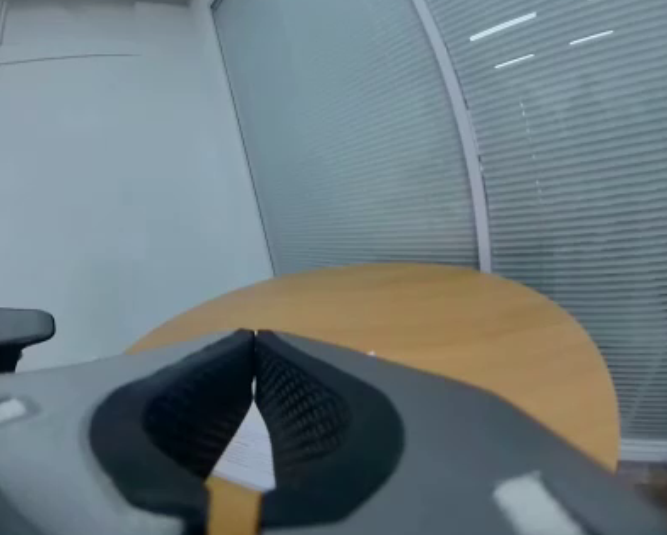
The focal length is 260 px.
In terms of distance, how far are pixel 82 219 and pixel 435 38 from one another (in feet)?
5.609

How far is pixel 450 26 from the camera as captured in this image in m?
0.550

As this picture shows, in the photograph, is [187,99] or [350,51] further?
[187,99]

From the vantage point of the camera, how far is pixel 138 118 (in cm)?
102.3

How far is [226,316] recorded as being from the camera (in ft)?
2.348

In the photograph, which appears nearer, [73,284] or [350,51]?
[350,51]

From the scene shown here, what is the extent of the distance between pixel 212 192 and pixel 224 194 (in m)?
0.086

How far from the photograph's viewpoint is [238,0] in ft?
2.889

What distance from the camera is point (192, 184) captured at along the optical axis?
1332mm

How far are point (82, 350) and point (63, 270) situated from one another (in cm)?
44.6

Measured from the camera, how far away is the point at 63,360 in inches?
34.43

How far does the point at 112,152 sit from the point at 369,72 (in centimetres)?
136.7

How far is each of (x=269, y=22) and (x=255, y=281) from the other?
1.514m

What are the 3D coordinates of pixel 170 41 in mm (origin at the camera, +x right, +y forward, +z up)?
(-1036, 1061, 1531)

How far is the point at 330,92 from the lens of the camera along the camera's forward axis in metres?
0.876

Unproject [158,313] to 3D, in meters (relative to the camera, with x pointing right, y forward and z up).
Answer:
(-0.960, 1.254, -0.309)

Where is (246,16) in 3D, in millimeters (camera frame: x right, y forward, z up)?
(-380, 907, 1342)

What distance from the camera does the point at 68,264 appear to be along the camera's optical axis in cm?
86.4

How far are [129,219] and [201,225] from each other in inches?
17.07

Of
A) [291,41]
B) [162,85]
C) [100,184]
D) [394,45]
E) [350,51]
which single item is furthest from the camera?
[162,85]

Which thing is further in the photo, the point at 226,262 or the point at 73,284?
the point at 226,262

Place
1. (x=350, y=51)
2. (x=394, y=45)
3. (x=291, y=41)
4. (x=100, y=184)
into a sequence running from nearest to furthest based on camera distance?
(x=394, y=45)
(x=350, y=51)
(x=291, y=41)
(x=100, y=184)

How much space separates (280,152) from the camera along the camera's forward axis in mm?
1154
